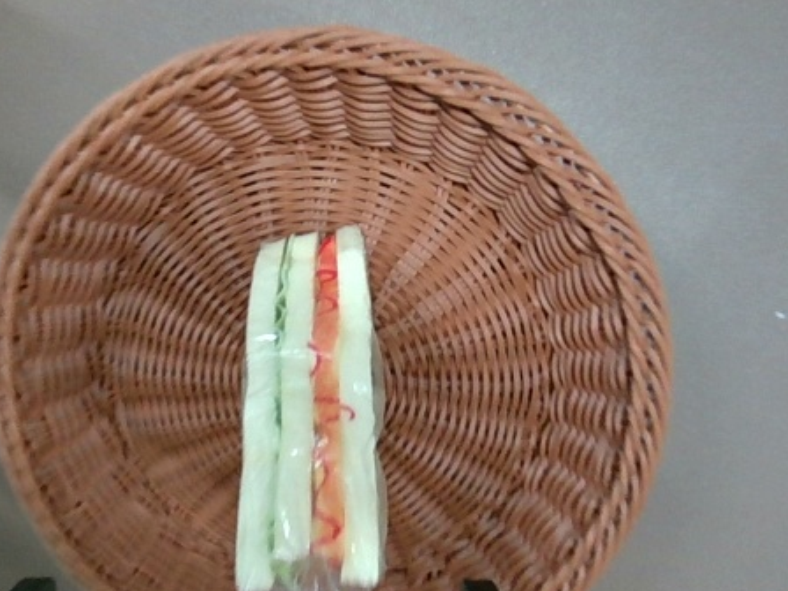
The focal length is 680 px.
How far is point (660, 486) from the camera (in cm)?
33.6
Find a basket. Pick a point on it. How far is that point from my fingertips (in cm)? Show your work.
Where the fingertips would meet: pixel (263, 590), depth: about 16.3 cm
Basket: pixel (523, 328), depth: about 31.4 cm
Forward = object depth - fingertip depth = 31.4 - 16.3 = 15.1 cm
Right of the fingertips: about 10.8 cm
Down from the fingertips: about -7.2 cm
Distance = sqrt(forward^2 + right^2 + down^2) = sqrt(15.1^2 + 10.8^2 + (-7.2)^2) = 19.9 cm
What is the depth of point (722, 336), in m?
0.314
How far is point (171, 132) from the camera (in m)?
0.286
